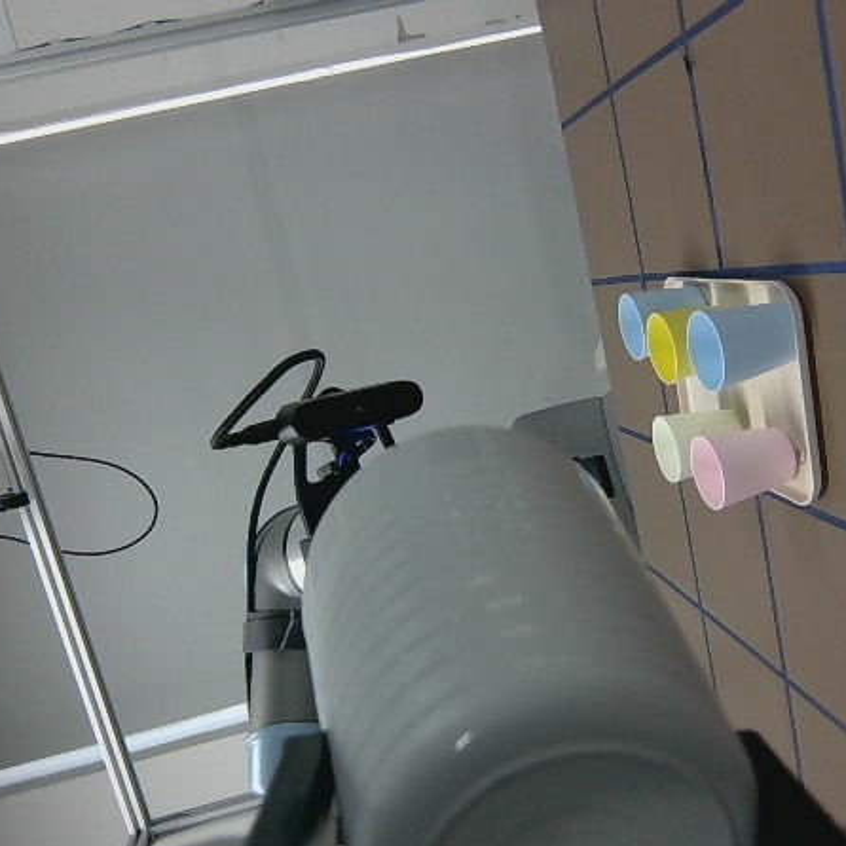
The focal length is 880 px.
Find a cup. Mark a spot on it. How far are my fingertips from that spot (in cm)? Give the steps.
Where the fingertips would meet: at (525, 779), depth ≈ 16.0 cm
Cup: at (735, 465), depth ≈ 84.9 cm
Ahead = object depth − fingertip depth = 84.9 − 16.0 = 68.9 cm
Right of the fingertips ≈ 24.9 cm
Down from the fingertips ≈ -4.5 cm
Total distance = √(ahead² + right² + down²) = √(68.9² + 24.9² + (-4.5)²) = 73.4 cm
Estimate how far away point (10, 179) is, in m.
2.158
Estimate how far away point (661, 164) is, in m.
1.008
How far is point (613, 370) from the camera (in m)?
1.366
